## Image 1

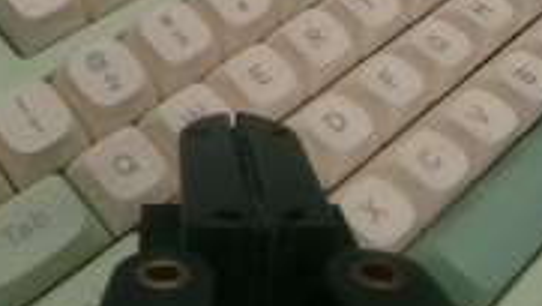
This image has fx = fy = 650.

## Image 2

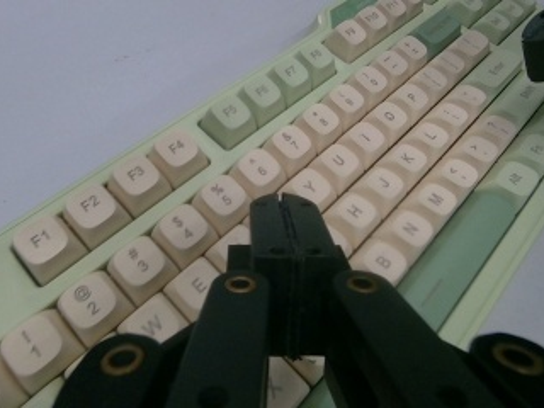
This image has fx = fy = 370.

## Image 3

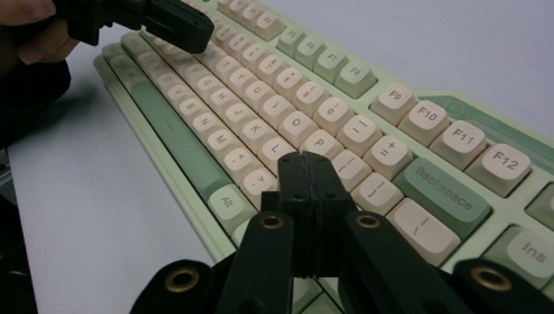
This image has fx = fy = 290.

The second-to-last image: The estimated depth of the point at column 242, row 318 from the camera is 6.2 cm.
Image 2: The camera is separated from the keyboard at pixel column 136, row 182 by 13.0 cm.
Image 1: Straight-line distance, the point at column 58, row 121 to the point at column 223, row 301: 6.3 cm.
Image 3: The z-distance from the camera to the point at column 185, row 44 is 18.9 cm.
